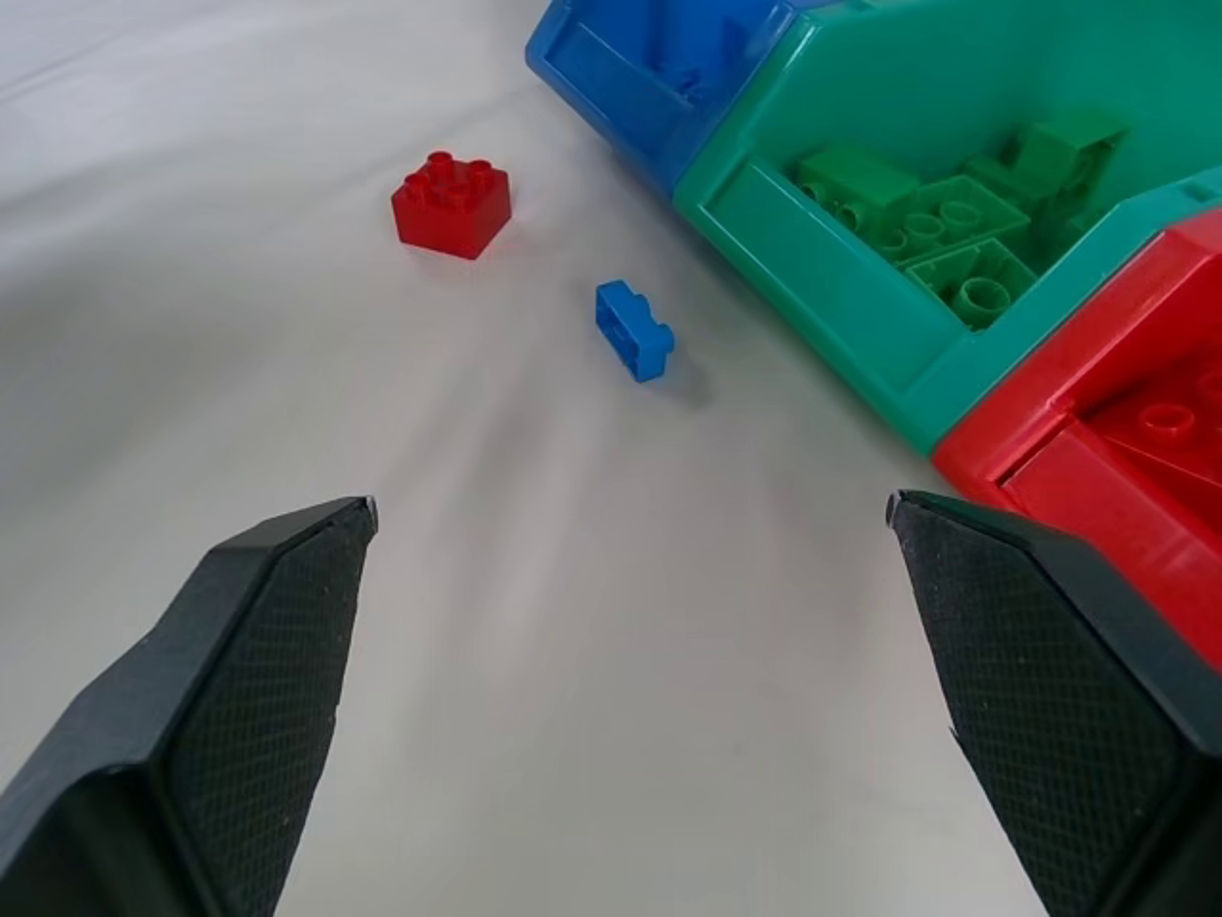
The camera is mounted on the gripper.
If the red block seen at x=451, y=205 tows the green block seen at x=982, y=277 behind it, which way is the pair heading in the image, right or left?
left
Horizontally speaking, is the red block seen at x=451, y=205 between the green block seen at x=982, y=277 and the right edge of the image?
no
